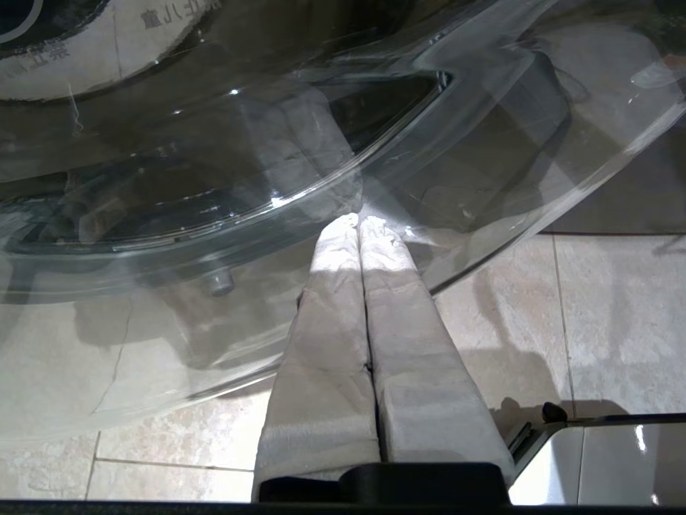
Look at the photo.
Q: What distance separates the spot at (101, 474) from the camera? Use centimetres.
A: 59.8 centimetres
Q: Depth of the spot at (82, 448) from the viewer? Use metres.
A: 0.609 metres
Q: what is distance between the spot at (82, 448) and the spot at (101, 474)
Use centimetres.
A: 4.5 centimetres
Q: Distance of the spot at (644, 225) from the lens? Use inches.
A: 29.9 inches
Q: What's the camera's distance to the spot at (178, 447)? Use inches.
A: 24.4 inches
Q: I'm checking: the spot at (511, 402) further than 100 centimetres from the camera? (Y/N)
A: N
